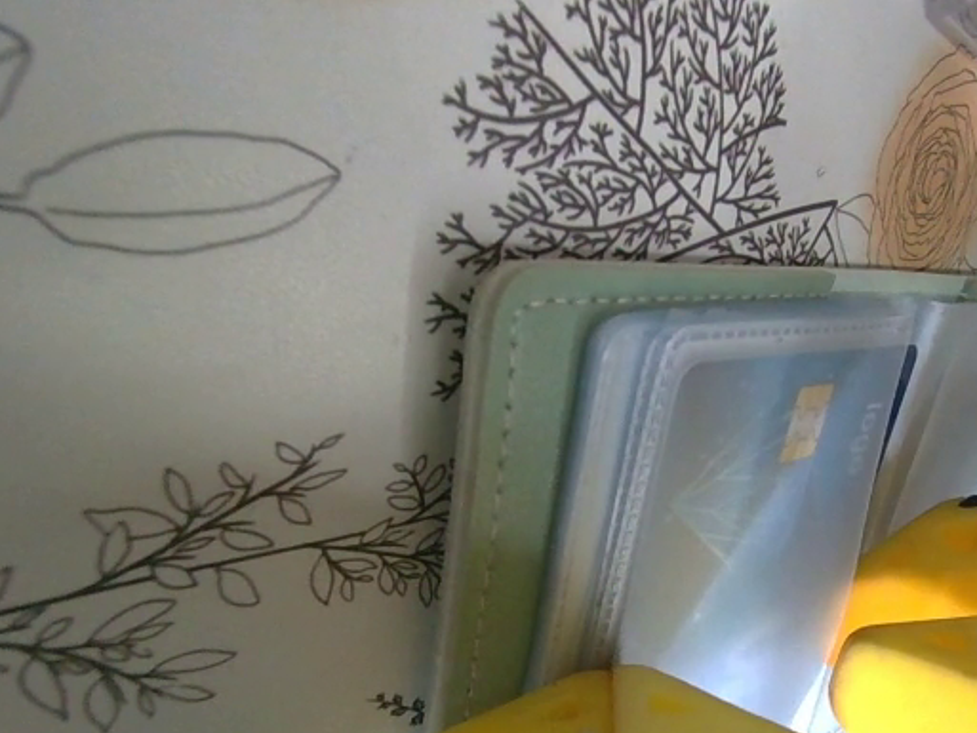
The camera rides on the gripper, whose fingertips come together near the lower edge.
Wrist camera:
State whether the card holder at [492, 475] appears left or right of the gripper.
left
